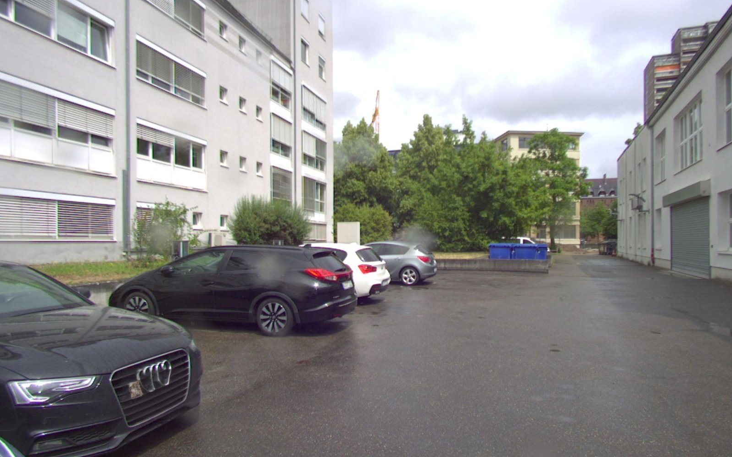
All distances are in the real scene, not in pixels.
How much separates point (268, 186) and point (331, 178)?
33.8ft

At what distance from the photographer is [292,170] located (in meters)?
29.6

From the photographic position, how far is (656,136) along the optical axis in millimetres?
26713

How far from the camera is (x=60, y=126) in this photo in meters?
14.5

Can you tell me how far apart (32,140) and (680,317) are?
1714 centimetres

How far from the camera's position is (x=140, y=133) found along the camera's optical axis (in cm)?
1773

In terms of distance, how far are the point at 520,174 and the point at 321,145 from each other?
15.0 meters

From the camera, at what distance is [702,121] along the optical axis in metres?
19.3

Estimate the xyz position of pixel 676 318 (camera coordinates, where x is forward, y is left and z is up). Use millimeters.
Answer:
(8585, -5988, -1689)

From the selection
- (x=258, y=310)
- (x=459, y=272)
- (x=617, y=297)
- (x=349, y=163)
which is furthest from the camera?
(x=349, y=163)

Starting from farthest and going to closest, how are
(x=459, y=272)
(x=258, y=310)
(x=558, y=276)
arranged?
(x=459, y=272)
(x=558, y=276)
(x=258, y=310)

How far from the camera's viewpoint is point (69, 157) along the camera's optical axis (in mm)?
14936

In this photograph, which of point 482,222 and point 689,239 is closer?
point 689,239

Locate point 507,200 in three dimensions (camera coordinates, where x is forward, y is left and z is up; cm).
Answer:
(2822, -883, 168)

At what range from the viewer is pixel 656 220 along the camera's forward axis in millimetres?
26677

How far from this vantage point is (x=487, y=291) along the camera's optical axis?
45.4 feet

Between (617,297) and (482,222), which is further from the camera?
(482,222)

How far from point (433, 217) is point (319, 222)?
8.95m

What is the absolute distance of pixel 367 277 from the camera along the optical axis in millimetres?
10480

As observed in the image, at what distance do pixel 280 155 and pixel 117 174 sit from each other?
502 inches

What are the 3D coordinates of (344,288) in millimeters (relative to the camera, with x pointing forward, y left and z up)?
(7713, 357, -986)

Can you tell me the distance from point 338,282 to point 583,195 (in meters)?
55.1

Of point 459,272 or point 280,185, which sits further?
point 280,185
